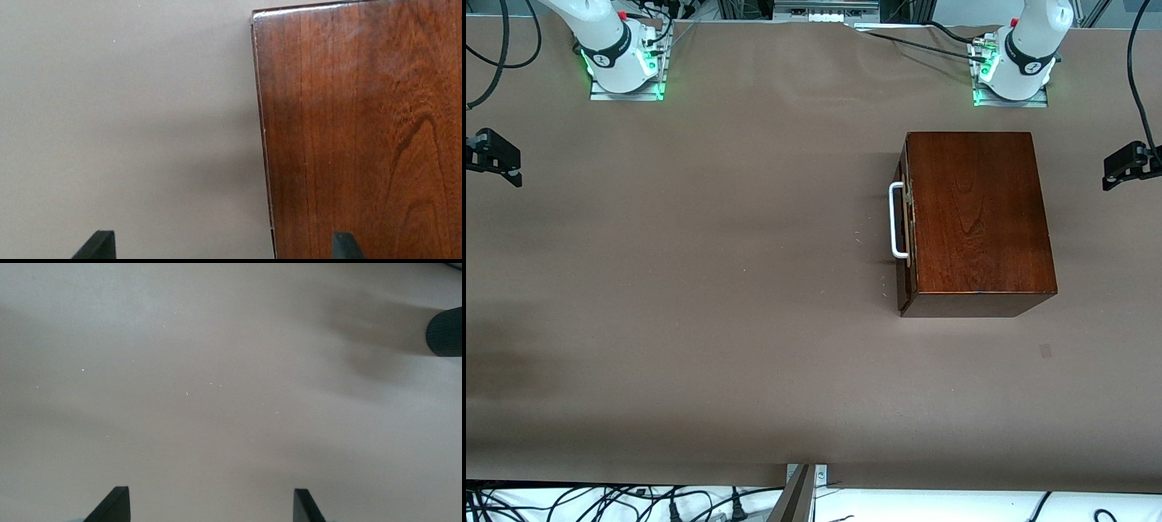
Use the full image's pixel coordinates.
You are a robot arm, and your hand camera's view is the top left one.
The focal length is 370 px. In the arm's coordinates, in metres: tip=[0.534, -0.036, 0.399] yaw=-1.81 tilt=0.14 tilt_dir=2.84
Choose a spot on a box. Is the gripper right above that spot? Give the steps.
Box: pixel (392, 151)
Going straight down, the gripper lands at: (238, 88)
Offset right in the image: about 0.154 m
Offset up in the image: about -0.029 m
Image right, in the arm's axes = (cos(yaw), sin(yaw)) = (cos(-1.81), sin(-1.81)) = (-0.237, -0.972)
Image up, in the arm's axes = (-sin(yaw), cos(yaw)) = (0.972, -0.237)
Move = offset right * image right + offset up * image up = 0.154 * (-0.237, -0.972) + (-0.029) * (0.972, -0.237) = (-0.065, -0.143) m
New position = tip + move = (0.534, -0.036) + (-0.065, -0.143) = (0.469, -0.179) m
Length of the move = sqrt((-0.065)^2 + (-0.143)^2) = 0.157 m
Lined up (within 0.02 m)? 0.157 >= 0.02, so no
